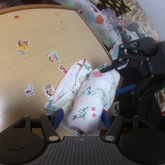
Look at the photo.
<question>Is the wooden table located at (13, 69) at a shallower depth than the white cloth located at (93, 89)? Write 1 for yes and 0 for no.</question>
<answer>1</answer>
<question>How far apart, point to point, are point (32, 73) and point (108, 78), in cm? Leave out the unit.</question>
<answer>14.2</answer>
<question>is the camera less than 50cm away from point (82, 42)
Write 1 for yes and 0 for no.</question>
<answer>1</answer>
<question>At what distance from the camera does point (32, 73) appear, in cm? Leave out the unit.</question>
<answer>13.1</answer>
